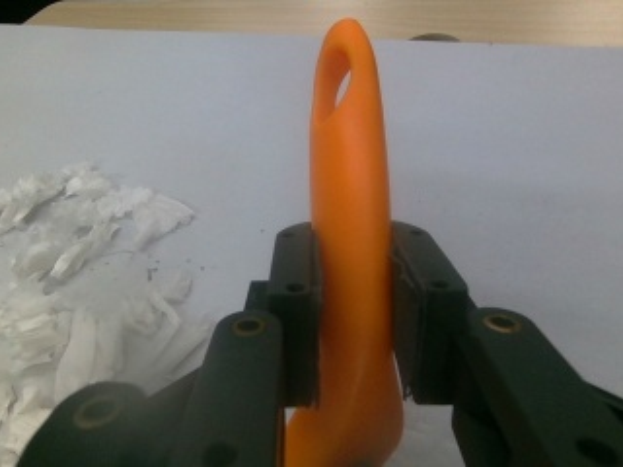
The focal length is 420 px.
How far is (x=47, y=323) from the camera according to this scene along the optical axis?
216 mm

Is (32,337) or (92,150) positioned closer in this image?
(32,337)

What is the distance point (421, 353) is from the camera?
75mm

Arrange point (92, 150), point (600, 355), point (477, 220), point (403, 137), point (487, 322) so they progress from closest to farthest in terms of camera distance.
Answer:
point (487, 322)
point (600, 355)
point (477, 220)
point (403, 137)
point (92, 150)

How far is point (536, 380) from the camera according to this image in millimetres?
56

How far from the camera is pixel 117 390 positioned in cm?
6.0

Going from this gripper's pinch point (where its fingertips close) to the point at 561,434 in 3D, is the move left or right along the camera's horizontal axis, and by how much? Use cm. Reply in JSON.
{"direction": "right", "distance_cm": 1.9}

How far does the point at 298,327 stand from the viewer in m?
0.074

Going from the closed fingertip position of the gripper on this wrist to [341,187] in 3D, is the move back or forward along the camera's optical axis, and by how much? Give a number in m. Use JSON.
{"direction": "back", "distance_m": 0.020}

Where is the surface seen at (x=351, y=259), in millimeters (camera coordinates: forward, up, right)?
(89, -6, 8)

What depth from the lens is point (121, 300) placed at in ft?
0.705

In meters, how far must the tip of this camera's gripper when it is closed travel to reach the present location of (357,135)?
0.034

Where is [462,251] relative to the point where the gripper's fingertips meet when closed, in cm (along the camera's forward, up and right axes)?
(7.8, -0.2, 5.9)

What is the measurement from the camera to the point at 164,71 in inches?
13.75

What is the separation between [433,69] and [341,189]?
218 millimetres

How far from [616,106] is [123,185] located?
0.288 m

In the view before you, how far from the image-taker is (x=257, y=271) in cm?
20.8

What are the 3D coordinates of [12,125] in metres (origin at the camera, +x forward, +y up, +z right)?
(0.352, 0.091, -0.251)

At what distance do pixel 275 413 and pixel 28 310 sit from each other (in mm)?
227

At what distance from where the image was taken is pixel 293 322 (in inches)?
2.89

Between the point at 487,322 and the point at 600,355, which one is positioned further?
the point at 600,355

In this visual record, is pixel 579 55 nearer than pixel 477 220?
No

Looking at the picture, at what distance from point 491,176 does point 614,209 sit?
0.177 feet

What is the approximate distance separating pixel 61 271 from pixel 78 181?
0.079 m

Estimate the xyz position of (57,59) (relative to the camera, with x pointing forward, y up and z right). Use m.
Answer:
(0.412, 0.171, -0.249)

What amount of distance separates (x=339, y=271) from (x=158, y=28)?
0.453 metres

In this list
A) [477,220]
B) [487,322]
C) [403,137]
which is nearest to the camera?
[487,322]
